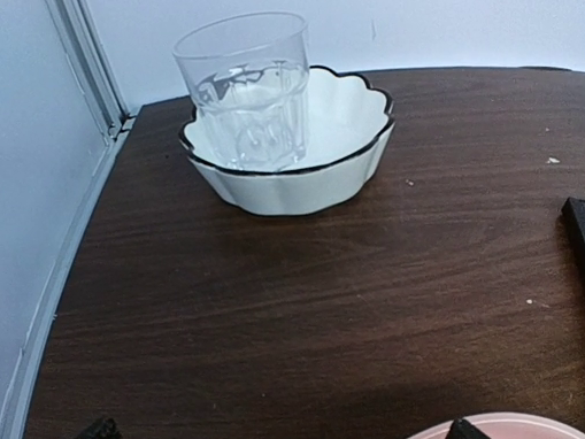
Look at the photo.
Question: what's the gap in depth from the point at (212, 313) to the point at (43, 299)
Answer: 2.6 inches

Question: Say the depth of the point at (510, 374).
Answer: 5.9 inches

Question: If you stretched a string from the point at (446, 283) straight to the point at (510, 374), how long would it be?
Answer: 2.3 inches

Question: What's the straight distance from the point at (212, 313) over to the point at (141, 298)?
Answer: 1.8 inches

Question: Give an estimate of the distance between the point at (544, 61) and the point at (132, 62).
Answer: 19.7 inches

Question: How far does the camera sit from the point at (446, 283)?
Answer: 7.6 inches

